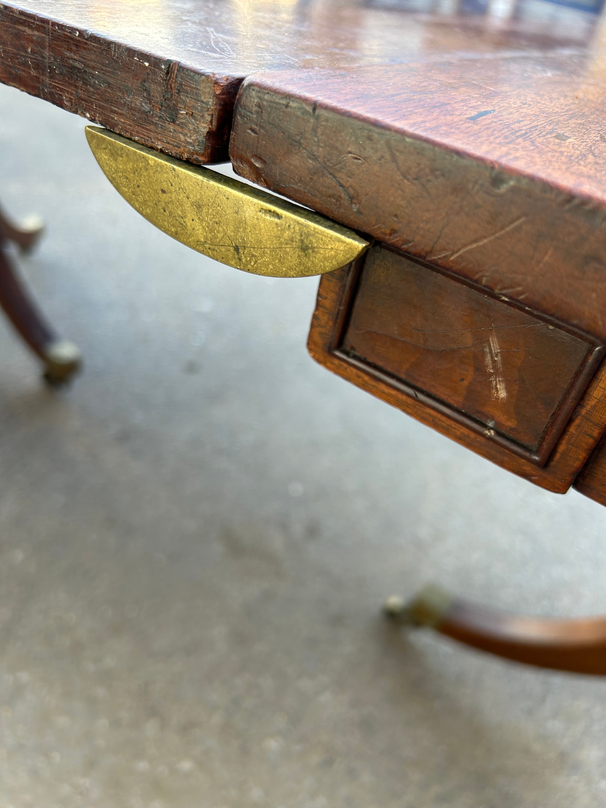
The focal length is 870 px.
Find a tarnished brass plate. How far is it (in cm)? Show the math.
Pixel: (224, 213)
Edge pixels: (90, 148), (345, 264)
Apparent span = √((345 − 90)² + (264 − 148)²) = 280 px
Real span ≈ 11.0 cm
Depth = focal length × real span / apparent span = 870 × 11.0 / 280 = 34.2 cm
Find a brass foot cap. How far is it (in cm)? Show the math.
Pixel: (420, 608)
Edge pixels: (384, 612), (451, 602)
Apparent span = √((451 − 384)² + (612 − 602)²) = 68 px
Real span ≈ 5.6 cm
Depth = focal length × real span / apparent span = 870 × 5.6 / 68 = 71.6 cm
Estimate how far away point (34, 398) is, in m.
0.945
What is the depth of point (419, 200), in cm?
29.9
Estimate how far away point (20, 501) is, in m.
0.815
